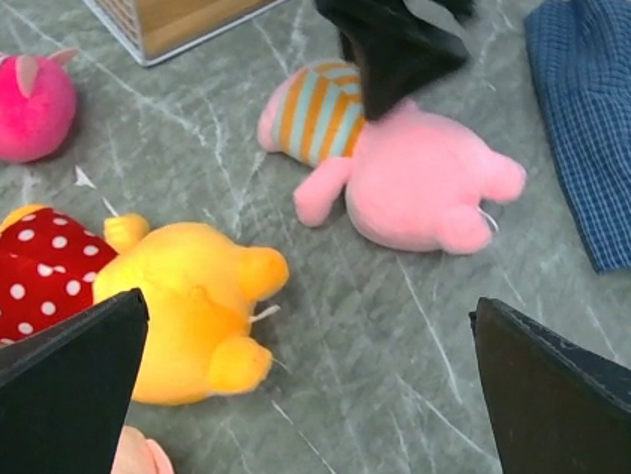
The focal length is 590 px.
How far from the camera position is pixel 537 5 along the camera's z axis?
602 millimetres

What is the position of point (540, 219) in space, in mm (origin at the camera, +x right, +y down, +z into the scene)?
(186, -14, 478)

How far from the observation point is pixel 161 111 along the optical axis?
49.4 cm

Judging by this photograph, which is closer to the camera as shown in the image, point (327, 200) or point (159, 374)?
point (159, 374)

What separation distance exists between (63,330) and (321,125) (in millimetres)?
326

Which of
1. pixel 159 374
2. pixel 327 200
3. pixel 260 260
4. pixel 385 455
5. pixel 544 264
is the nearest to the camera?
pixel 159 374

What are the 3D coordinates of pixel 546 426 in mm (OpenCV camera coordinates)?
(39, 32, 98)

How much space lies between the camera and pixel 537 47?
1.797 feet

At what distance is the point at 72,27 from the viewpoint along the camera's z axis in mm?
528

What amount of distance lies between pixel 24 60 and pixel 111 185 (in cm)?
10.5

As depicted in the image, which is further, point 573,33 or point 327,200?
point 573,33

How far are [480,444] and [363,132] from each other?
22.8cm

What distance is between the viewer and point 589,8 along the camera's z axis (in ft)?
1.707

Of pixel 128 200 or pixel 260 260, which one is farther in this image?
pixel 128 200

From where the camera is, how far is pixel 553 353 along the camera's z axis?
3.99 inches

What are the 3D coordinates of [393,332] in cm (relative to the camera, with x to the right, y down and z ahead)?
(5.7, 6.9, 42.2)

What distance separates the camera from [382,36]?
29.9 centimetres

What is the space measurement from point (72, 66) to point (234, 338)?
1.015ft

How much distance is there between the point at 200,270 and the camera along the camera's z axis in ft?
1.128

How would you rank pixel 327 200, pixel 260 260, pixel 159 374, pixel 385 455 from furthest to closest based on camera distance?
pixel 327 200 > pixel 385 455 > pixel 260 260 > pixel 159 374

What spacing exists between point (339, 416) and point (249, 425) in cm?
6.0

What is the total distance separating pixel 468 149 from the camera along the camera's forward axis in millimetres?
395

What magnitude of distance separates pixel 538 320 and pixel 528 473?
0.355m
